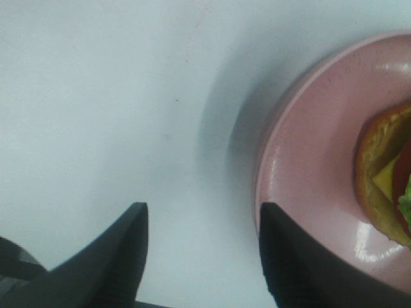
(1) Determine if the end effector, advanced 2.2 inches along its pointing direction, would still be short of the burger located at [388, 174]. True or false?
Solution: true
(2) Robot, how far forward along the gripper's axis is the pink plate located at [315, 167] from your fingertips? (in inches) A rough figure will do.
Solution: 4
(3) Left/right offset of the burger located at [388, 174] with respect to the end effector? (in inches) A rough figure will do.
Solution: right 5
